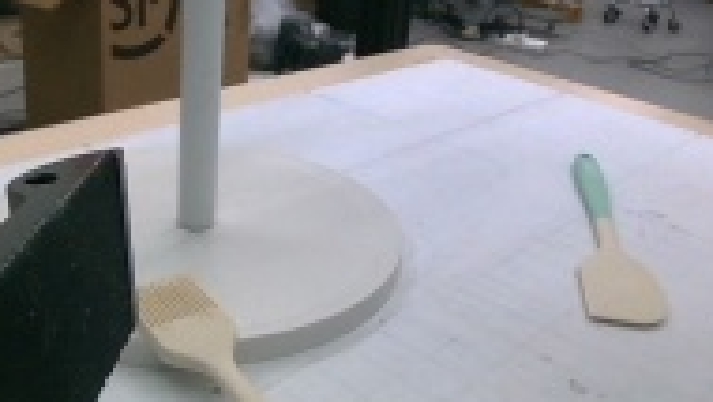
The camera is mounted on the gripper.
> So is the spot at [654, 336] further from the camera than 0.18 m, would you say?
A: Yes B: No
A
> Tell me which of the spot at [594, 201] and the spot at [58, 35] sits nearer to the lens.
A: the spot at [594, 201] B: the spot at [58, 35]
A
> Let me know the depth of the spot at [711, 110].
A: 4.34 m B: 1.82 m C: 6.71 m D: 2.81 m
D
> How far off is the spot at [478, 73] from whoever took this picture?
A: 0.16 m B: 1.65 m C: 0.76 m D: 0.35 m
C
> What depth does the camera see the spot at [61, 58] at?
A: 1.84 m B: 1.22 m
A
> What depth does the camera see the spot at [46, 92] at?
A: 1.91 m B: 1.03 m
A
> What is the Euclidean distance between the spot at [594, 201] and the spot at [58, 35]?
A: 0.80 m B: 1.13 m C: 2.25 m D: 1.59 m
D
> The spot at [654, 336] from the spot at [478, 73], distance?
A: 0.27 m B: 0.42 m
B
